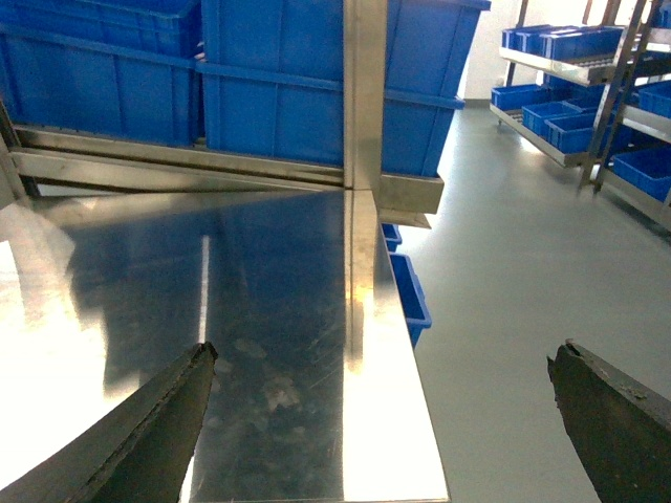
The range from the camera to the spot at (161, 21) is 72.7 cm.
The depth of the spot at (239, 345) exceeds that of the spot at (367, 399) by 6.0 cm.
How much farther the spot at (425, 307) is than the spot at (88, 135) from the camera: 37.5 cm.
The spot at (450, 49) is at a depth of 71.5 cm.
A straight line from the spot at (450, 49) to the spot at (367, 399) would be 62.4 cm long.
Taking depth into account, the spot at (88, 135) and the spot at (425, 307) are 85.4 cm apart.
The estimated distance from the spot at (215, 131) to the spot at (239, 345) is 51.6 cm.
